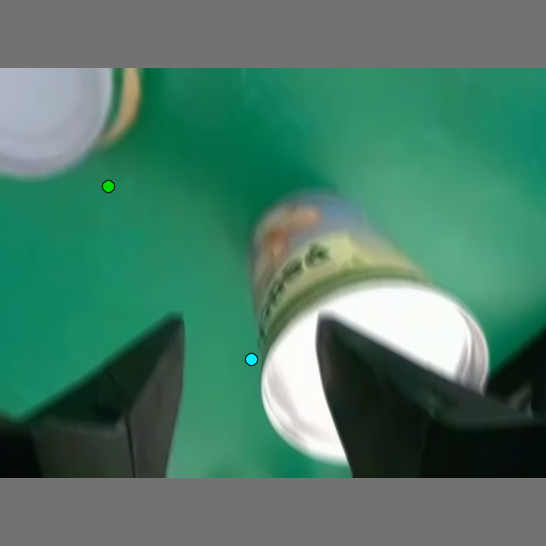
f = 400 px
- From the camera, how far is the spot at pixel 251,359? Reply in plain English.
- Close to 25.3 cm.
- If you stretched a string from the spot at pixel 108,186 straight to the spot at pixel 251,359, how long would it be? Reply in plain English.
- Best guess: 13.3 cm.
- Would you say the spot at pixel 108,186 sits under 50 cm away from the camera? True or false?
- true
